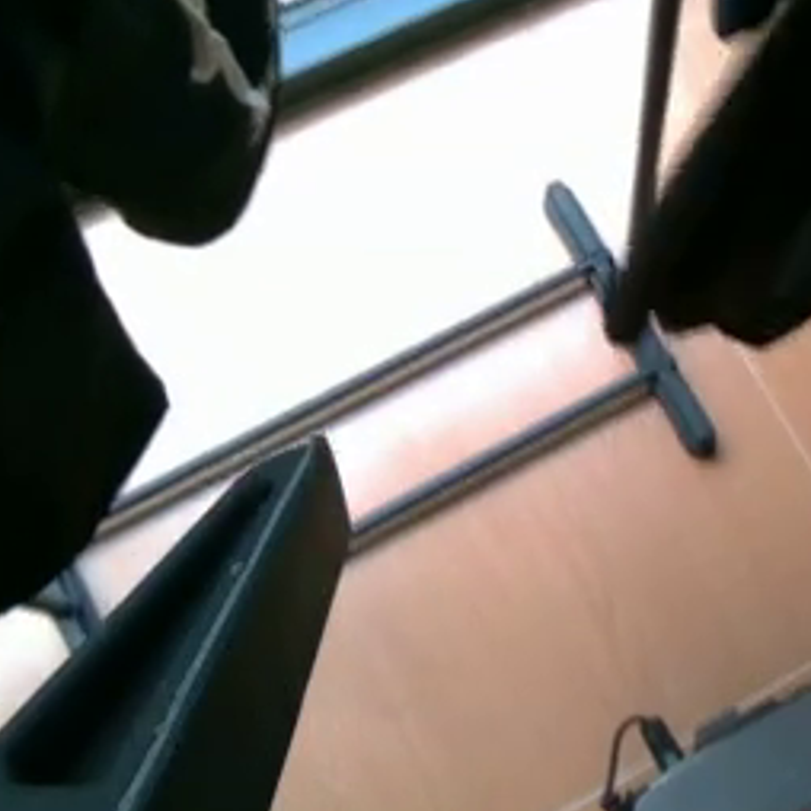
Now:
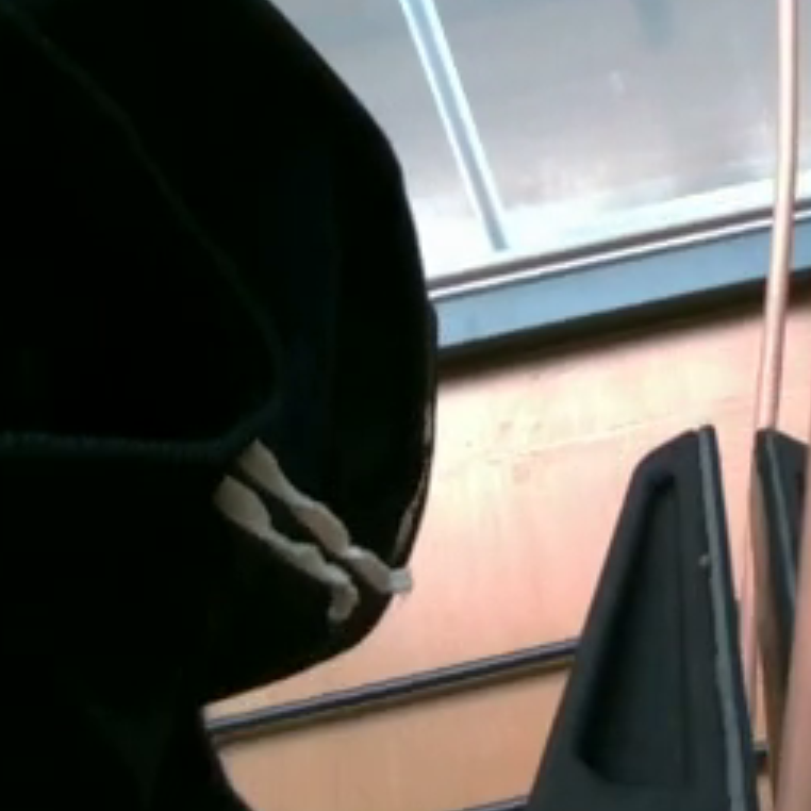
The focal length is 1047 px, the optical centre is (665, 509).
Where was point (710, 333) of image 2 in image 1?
[432, 68]
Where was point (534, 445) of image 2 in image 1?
[297, 208]
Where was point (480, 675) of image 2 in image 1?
[316, 422]
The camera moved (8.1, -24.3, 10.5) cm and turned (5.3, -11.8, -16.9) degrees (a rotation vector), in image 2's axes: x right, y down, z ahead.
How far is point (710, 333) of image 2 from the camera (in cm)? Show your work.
Match in image 1: (432, 68)
Lens distortion: small
Without the rotation = (432, 68) rotated by (-5.3, 11.8, 16.9) degrees = (770, 166)
Shift in y = 166 - 333 = -167 px
Pixels from centre = 166 - 509 = -343 px
Depth = (focal length · move down - pixels from centre · move ahead) / shift = (1047 · (-24.3) - (-343) · 10.5) / (-167) = (-25442.1 - (-3601.5)) / (-167) = -21840.6 / (-167) = 130.8 cm
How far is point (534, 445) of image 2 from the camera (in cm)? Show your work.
Match in image 1: (297, 208)
Lens distortion: small
Without the rotation = (297, 208) rotated by (-5.3, 11.8, 16.9) degrees = (610, 262)
Shift in y = 262 - 445 = -183 px
Pixels from centre = 262 - 509 = -247 px
Depth = (focal length · move down - pixels from centre · move ahead) / shift = (1047 · (-24.3) - (-247) · 10.5) / (-183) = (-25442.1 - (-2593.5)) / (-183) = -22848.6 / (-183) = 124.9 cm
